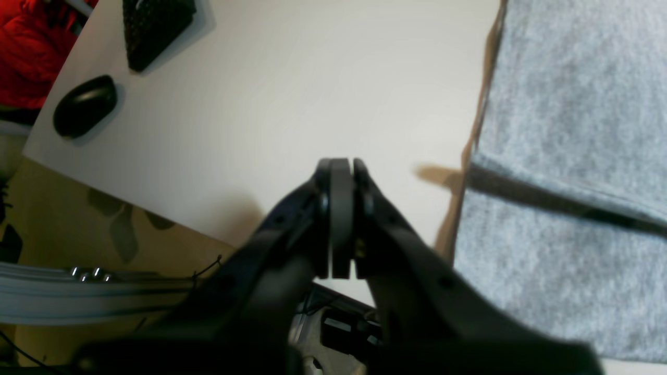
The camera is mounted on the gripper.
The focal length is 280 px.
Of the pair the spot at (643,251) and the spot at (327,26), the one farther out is the spot at (327,26).
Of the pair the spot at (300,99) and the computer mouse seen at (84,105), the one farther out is the computer mouse seen at (84,105).
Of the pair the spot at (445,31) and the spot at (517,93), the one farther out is the spot at (445,31).
